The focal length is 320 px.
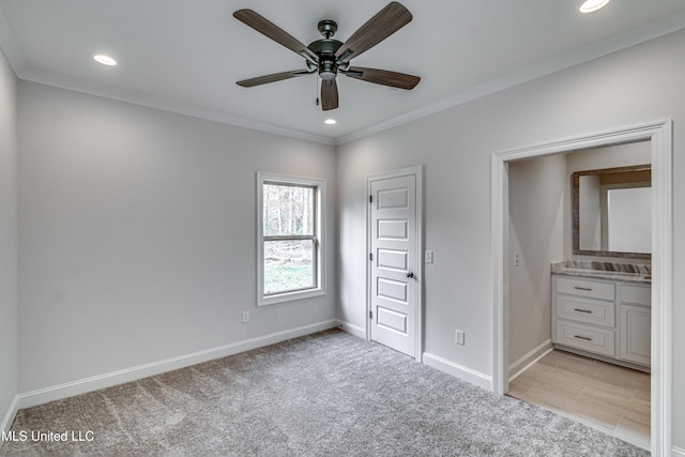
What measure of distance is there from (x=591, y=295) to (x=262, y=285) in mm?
3612

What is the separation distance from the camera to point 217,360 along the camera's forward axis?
11.3 ft

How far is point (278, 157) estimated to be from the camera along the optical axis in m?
3.96

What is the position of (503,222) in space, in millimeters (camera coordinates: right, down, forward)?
(1356, -54, 2730)

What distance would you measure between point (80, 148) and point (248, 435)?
104 inches

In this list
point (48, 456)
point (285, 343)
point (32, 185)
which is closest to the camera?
point (48, 456)

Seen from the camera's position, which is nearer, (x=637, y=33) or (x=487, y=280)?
(x=637, y=33)

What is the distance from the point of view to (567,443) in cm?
212

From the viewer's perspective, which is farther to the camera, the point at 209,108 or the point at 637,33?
the point at 209,108

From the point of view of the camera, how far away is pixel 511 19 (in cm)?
192

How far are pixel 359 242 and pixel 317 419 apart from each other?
2183 millimetres

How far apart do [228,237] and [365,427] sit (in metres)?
2.31

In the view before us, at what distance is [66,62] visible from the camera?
240 centimetres

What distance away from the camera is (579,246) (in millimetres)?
3867

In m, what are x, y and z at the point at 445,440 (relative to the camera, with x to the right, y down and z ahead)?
(0.69, 1.41, 2.16)

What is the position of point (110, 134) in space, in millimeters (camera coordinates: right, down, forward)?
(-2041, -829, 2857)

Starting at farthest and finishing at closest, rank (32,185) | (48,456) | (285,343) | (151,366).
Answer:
(285,343) > (151,366) > (32,185) > (48,456)

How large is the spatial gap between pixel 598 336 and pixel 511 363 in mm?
1118

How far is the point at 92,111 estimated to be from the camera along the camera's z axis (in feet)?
9.11

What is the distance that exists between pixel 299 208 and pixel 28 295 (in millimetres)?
2674

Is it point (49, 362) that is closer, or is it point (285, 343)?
point (49, 362)

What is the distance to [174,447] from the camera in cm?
209

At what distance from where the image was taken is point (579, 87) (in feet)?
7.52
